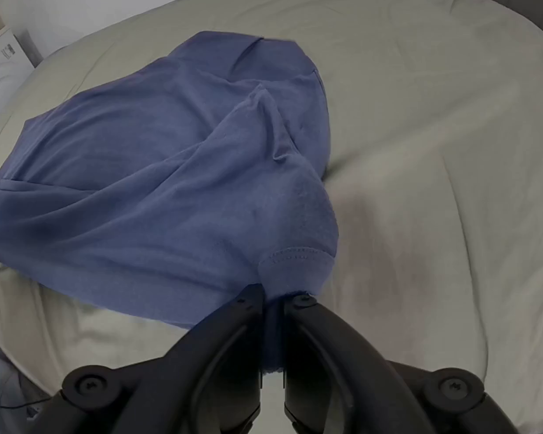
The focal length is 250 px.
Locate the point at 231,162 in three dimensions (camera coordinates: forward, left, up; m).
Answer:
(0.169, 0.028, 0.038)

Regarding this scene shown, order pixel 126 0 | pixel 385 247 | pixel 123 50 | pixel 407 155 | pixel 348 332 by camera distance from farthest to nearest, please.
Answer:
pixel 126 0 → pixel 123 50 → pixel 407 155 → pixel 385 247 → pixel 348 332

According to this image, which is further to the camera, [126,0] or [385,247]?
[126,0]

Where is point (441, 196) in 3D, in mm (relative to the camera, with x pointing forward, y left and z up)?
(173, -139, 13)

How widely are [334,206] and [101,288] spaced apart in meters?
0.19

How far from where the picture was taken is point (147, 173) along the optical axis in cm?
18.3

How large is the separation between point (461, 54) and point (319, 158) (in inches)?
12.08

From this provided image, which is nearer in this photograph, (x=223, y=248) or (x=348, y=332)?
(x=348, y=332)

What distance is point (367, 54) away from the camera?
0.874ft

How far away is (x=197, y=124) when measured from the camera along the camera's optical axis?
0.706ft

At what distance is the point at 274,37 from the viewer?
31.9 cm

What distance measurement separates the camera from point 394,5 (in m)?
0.34

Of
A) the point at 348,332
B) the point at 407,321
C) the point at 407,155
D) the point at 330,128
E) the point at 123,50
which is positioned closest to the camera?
the point at 348,332

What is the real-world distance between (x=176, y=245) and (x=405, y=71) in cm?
31.1

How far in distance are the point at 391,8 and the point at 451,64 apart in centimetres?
23.4

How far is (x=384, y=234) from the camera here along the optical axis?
17.1 centimetres

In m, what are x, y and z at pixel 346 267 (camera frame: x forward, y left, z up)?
(0.167, -0.051, -0.036)

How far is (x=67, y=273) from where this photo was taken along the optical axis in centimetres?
16.7

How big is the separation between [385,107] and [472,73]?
0.17 m

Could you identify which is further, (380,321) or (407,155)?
(407,155)

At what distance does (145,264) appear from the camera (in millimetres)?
161

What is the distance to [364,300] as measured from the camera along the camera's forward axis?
0.15 meters

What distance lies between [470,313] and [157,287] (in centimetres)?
21.9
